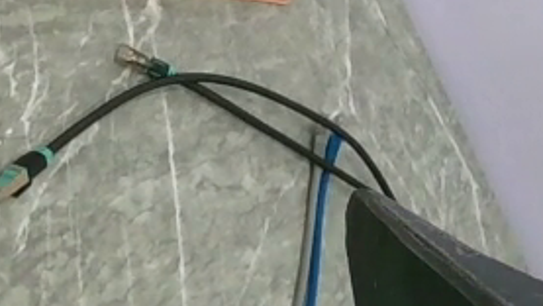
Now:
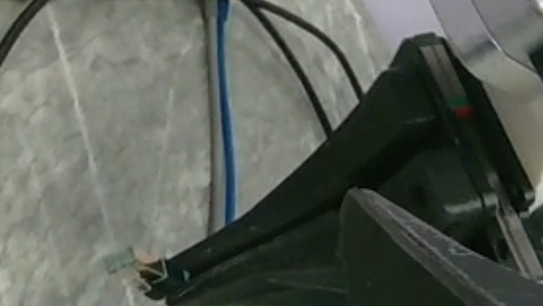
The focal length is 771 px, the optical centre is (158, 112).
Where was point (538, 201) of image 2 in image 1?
out of view
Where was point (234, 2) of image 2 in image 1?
[344, 147]
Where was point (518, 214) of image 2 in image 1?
out of view
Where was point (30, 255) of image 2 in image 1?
out of view
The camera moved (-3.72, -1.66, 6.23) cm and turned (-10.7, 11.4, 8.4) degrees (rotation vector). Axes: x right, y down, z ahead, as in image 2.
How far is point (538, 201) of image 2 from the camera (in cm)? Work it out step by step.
In image 1: out of view, so can't triangulate
Estimated depth ≈ 21.2 cm
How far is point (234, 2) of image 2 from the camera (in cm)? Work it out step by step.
In image 1: (344, 147)
Lens distortion: small
With the camera's turn undone = (344, 147) rotated by (10.7, -11.4, -8.4) degrees = (181, -13)
Shift in x = 181 − 234 = -53 px
Pixels from centre = 181 − 158 = 23 px
Depth = (focal length × move right − pixels from centre × move ahead) / shift = (771 × (-3.72) − 23 × 6.23) / (-53) = (-2868.12 − 143.29) / (-53) = -3011.41 / (-53) = 56.8 cm
